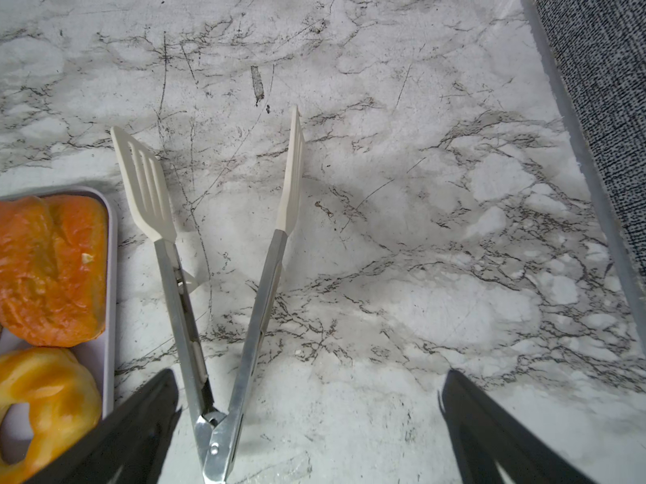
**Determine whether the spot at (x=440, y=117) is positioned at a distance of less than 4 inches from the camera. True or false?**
false

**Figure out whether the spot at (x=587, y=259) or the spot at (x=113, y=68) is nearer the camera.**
the spot at (x=587, y=259)

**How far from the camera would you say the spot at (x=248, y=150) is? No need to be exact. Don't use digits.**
ten inches

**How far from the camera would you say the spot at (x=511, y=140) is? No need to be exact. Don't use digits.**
ten inches

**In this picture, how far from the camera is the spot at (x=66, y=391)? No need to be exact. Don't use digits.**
seven inches

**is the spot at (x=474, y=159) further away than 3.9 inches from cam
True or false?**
true

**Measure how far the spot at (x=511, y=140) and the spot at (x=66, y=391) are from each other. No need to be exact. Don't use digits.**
fifteen inches

